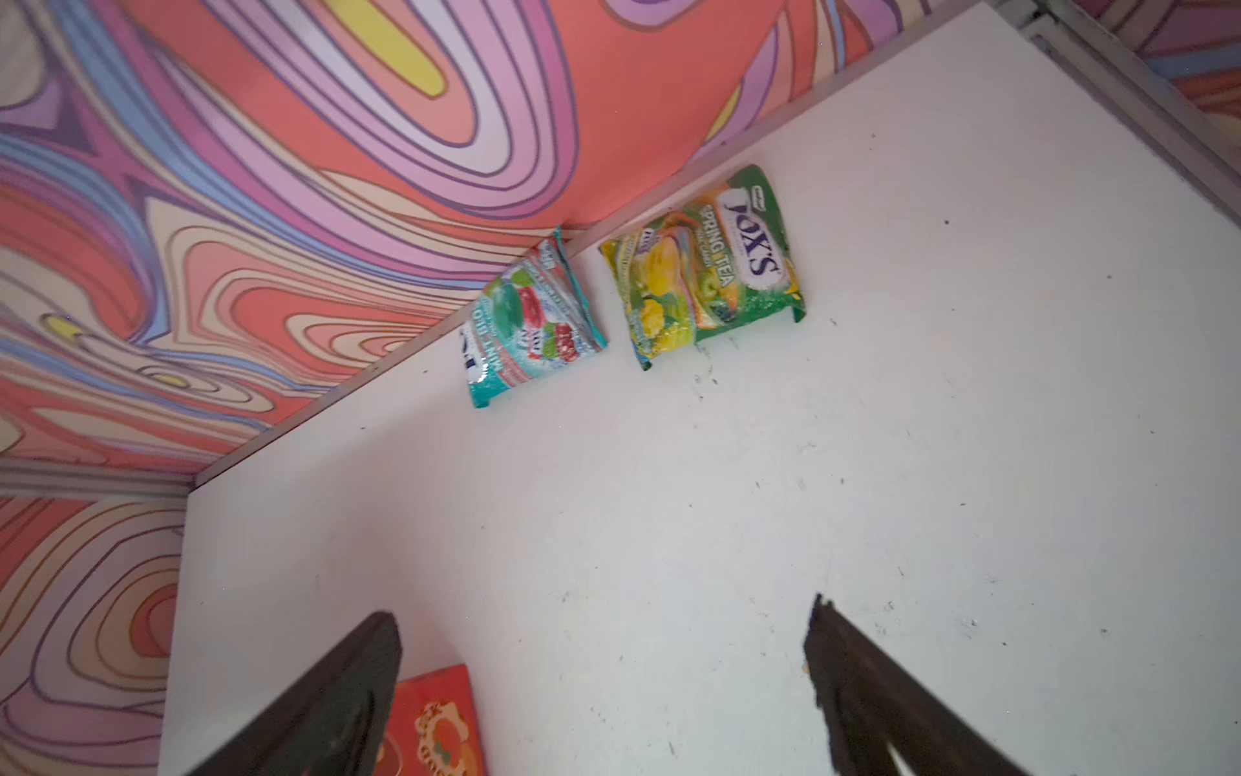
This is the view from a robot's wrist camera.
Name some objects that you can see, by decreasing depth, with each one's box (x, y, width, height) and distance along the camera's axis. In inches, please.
1. teal candy bag: [461, 228, 146, 180], 16.4 in
2. green candy bag: [600, 165, 205, 205], 13.5 in
3. red box: [374, 665, 111, 111], 12.9 in

